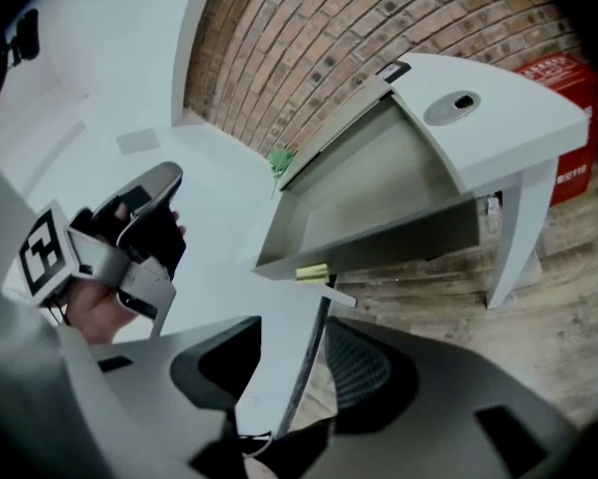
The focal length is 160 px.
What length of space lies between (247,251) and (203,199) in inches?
18.41

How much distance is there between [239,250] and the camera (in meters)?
0.80

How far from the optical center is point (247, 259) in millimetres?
490

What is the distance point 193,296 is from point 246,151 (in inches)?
31.69

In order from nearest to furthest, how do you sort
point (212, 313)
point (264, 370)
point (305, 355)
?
point (212, 313), point (264, 370), point (305, 355)

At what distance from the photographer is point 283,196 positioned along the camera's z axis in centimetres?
28.1

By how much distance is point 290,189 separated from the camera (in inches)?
11.05

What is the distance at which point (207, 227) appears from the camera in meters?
0.73

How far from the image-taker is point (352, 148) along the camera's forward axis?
19.1 centimetres

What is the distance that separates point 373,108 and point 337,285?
1.10 metres

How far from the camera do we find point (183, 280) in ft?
2.00

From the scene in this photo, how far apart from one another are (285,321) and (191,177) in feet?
3.23

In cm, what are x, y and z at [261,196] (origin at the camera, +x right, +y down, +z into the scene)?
(-20.3, -23.7, 82.1)

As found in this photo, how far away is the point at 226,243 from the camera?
76.4 centimetres

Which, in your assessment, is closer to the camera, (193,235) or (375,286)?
(193,235)

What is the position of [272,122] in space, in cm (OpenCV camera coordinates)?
(-12.3, -55.6, 63.3)

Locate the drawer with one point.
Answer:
(371,189)

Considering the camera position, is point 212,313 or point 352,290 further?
point 352,290
